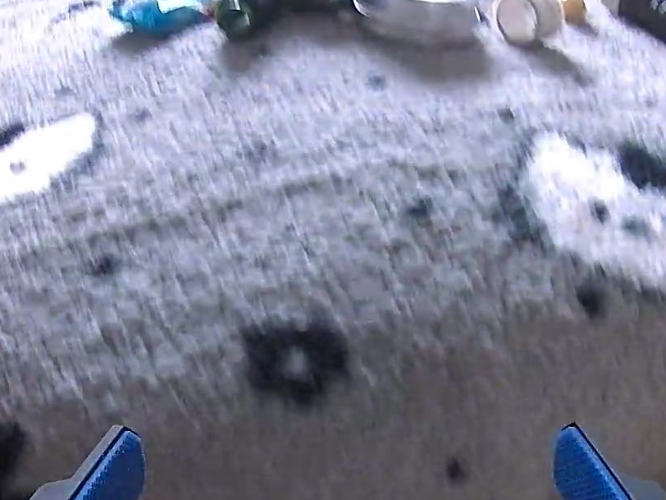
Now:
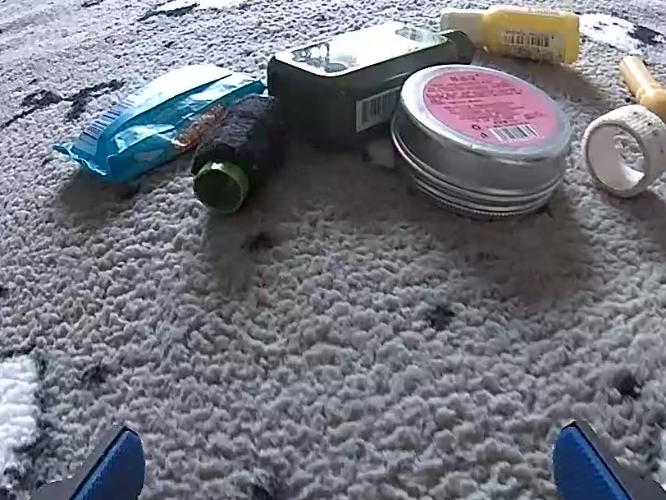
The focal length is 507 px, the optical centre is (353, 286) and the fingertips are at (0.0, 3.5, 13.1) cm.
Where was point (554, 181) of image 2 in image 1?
[467, 24]
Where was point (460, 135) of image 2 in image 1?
out of view
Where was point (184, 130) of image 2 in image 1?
[207, 4]
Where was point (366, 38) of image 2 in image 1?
out of view
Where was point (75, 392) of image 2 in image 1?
[124, 125]
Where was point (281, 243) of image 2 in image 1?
[273, 51]
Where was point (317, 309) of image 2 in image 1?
[295, 78]
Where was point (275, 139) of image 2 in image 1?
[273, 1]
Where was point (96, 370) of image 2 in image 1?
[140, 114]
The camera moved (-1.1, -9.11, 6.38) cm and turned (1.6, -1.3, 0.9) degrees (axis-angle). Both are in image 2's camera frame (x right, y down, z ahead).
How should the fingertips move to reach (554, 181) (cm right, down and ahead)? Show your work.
Same point in image 1: (467, 24)
Lens distortion: too large to triangulate
Estimated depth ≈ 16.8 cm
Right of the camera ≈ 7.2 cm
Down from the camera ≈ -3.8 cm
Offset = (right, down, depth) − fingertips = (7.2, -3.8, 16.8) − (0.0, 3.5, 13.1) = (7.2, -7.3, 3.7) cm
Between the fingers? no
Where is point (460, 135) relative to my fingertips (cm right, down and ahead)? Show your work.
Same point in image 1: out of view, so can't triangulate
Estimated depth ≈ 15.9 cm
Right of the camera ≈ 3.5 cm
Down from the camera ≈ -4.9 cm
Offset = (right, down, depth) − fingertips = (3.5, -4.9, 15.9) − (0.0, 3.5, 13.1) = (3.5, -8.4, 2.8) cm
Between the fingers? no
